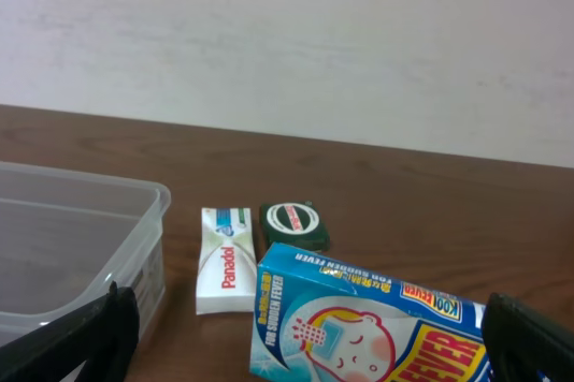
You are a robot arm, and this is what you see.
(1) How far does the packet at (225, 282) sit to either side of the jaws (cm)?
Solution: 6.9 left
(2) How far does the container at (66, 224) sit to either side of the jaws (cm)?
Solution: 20.4 left
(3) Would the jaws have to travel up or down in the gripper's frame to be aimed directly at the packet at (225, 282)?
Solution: down
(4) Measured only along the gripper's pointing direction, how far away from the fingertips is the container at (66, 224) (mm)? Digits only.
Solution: 178
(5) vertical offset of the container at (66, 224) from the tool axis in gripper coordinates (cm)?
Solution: 7.4 down
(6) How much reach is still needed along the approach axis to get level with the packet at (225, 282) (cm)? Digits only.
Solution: 15.3
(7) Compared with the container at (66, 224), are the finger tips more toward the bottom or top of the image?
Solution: bottom
